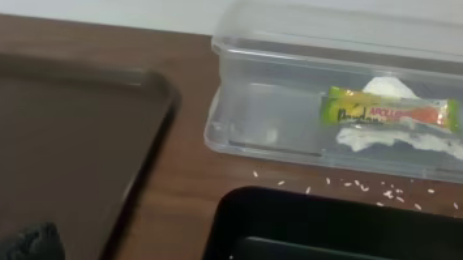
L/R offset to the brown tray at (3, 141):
left by 231 millimetres
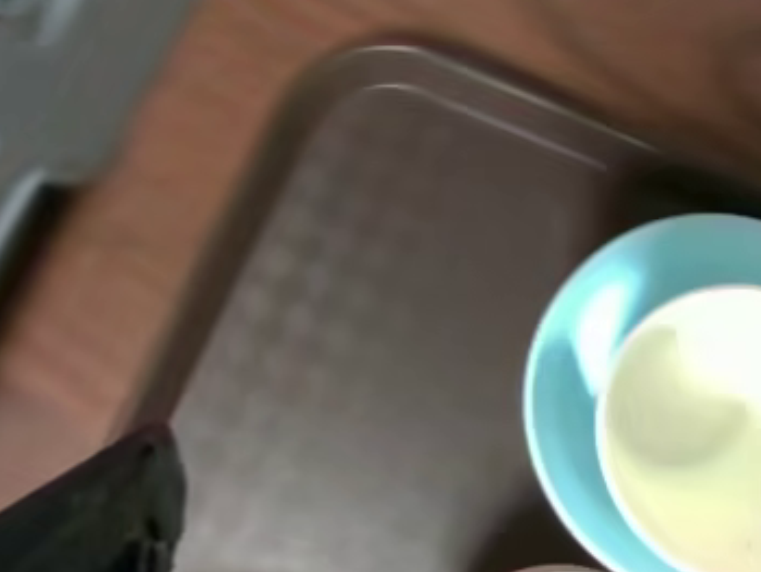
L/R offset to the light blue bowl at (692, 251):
right by 70 millimetres
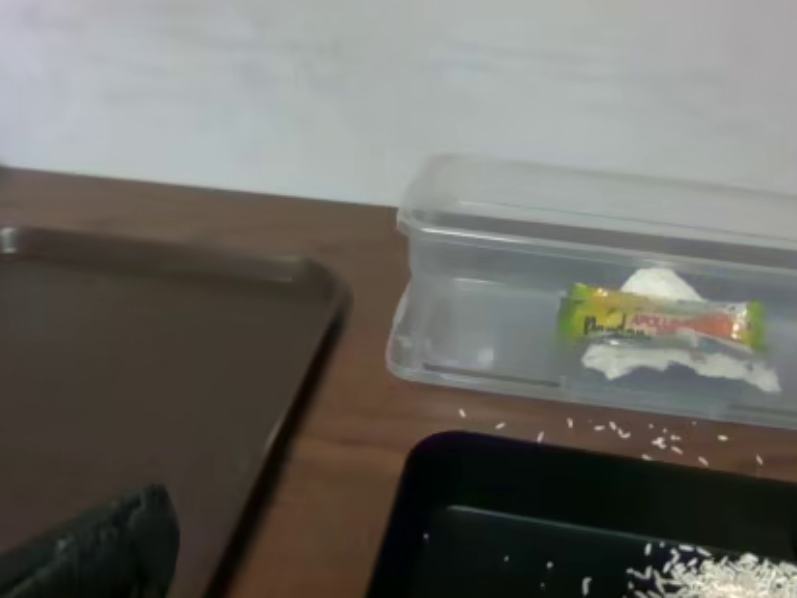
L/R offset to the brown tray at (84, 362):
left by 234 millimetres
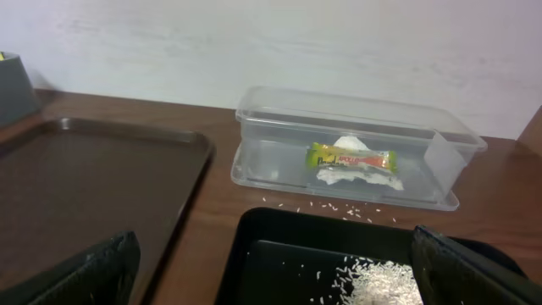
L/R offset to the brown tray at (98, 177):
left by 234 millimetres
